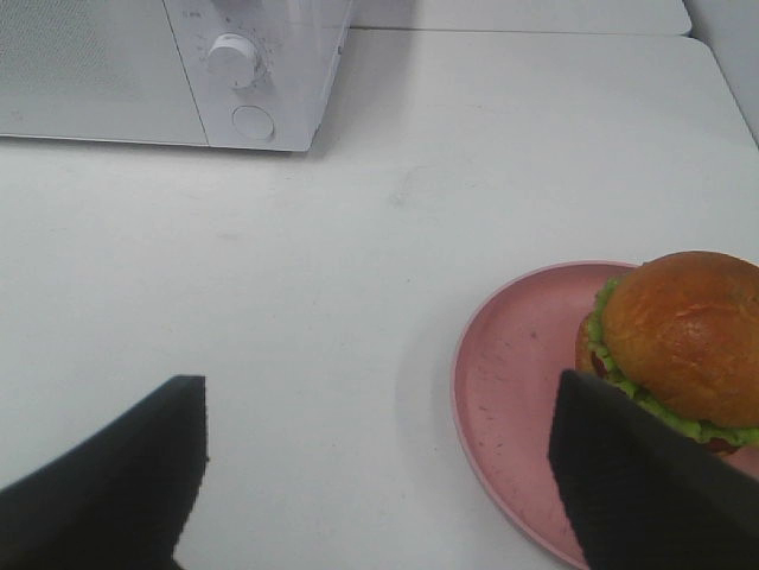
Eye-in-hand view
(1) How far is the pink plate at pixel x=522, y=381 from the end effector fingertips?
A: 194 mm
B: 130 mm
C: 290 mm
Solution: C
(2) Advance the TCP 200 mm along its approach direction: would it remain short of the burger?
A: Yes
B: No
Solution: B
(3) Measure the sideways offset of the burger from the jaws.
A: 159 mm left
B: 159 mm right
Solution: B
